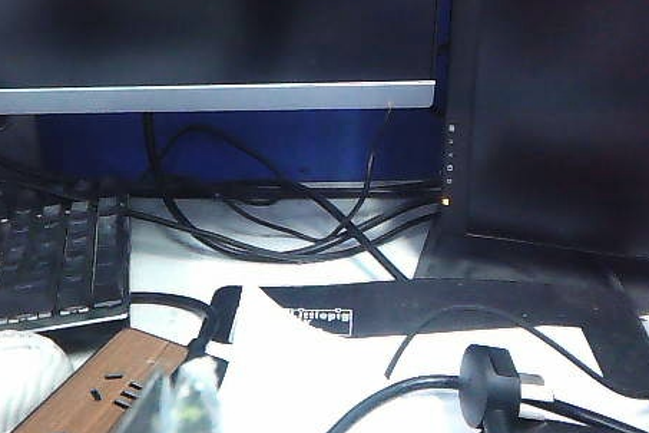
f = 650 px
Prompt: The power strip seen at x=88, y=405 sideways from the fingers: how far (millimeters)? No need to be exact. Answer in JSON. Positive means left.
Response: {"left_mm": 60}

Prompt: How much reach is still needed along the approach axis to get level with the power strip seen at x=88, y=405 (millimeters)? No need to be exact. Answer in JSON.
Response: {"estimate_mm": 127}

